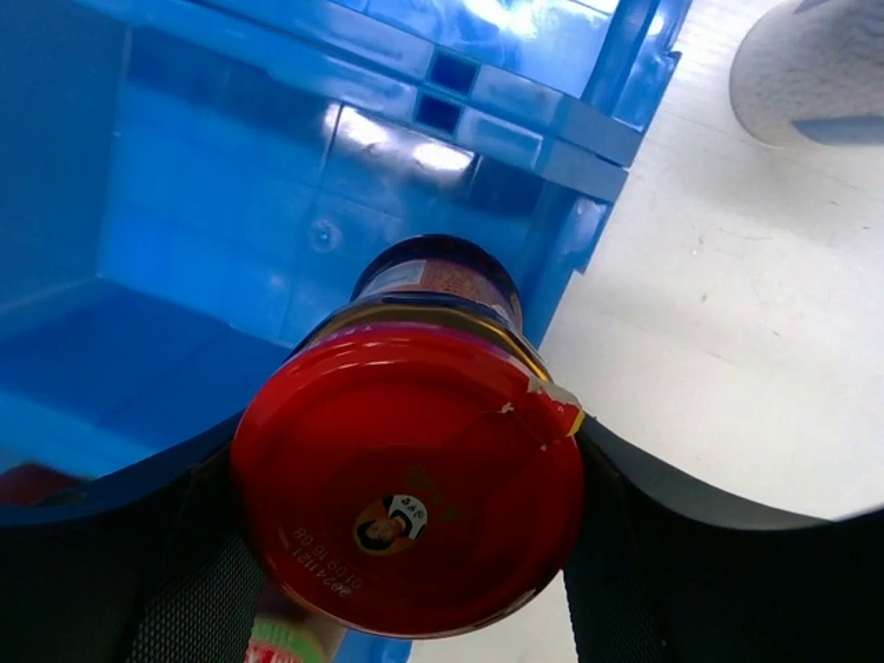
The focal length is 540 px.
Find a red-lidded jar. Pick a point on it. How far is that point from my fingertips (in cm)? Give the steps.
Where the fingertips would meet: pixel (419, 400), depth ≈ 14.9 cm
Red-lidded jar: pixel (409, 468), depth ≈ 9.7 cm
Ahead = object depth - fingertip depth = 9.7 - 14.9 = -5.2 cm
Right of the fingertips ≈ 0.0 cm
Down from the fingertips ≈ 0.7 cm
Straight-line distance = √(ahead² + right² + down²) = √((-5.2)² + 0.0² + 0.7²) = 5.2 cm
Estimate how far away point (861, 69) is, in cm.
15.1
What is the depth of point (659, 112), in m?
0.238
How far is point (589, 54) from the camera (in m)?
0.229
